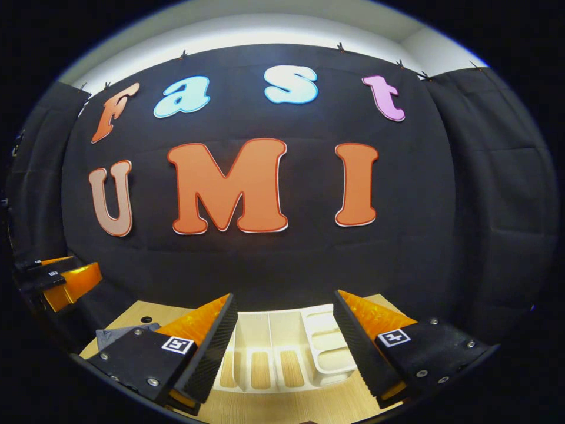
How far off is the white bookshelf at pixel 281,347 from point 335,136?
around 0.717 m
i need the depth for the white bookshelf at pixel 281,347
around 0.409 m
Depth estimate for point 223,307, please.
around 0.113 m
